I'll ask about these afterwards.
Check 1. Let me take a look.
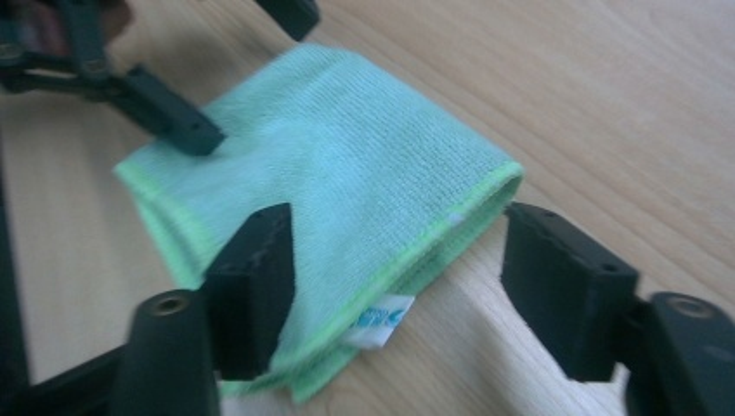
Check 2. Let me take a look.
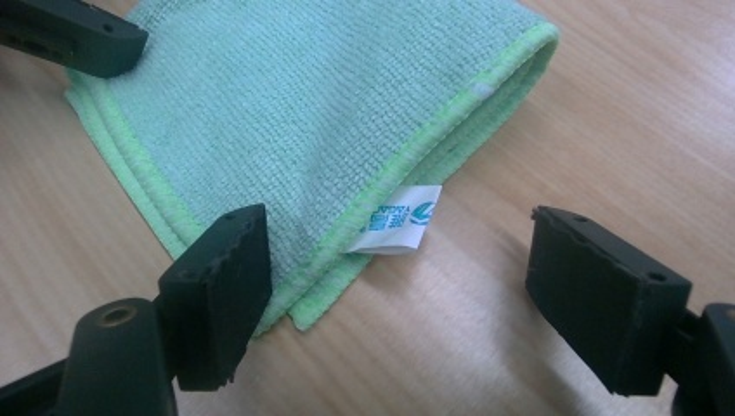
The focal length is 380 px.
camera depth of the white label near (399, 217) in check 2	0.09 m
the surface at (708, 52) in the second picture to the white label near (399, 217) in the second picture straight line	0.14 m
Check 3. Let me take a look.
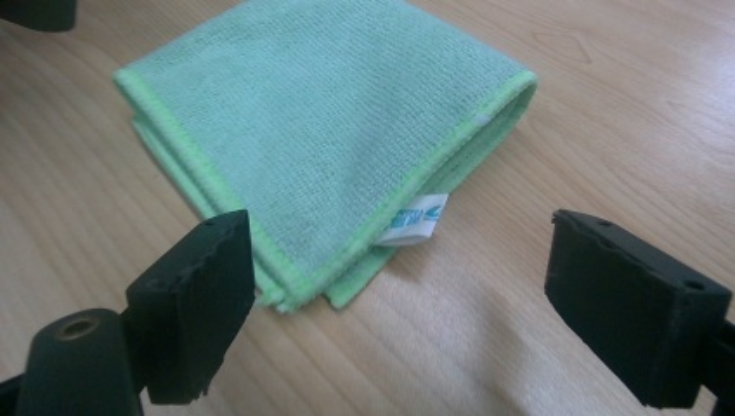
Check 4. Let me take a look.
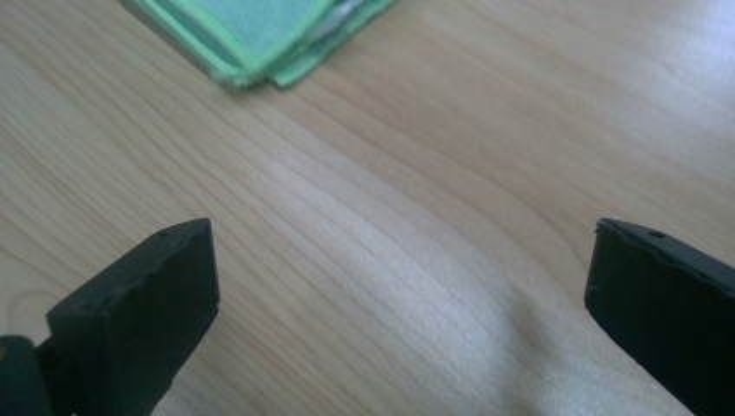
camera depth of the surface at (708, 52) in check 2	0.14 m
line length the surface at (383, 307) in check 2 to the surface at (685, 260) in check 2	0.08 m
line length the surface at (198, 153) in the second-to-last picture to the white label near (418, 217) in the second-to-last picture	0.09 m
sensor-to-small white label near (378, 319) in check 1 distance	0.13 m
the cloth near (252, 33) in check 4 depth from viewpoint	0.17 m
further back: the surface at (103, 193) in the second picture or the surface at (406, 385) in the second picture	The surface at (103, 193) in the second picture
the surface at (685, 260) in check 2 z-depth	0.10 m
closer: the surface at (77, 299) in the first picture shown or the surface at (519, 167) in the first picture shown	The surface at (519, 167) in the first picture shown
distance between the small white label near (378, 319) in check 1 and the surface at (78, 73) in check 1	0.14 m
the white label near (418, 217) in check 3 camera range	0.12 m
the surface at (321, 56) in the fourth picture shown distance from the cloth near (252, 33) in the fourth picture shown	0.03 m
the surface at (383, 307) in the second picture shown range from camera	0.10 m
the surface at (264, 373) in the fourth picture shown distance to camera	0.11 m
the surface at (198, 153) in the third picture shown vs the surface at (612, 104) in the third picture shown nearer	The surface at (198, 153) in the third picture shown
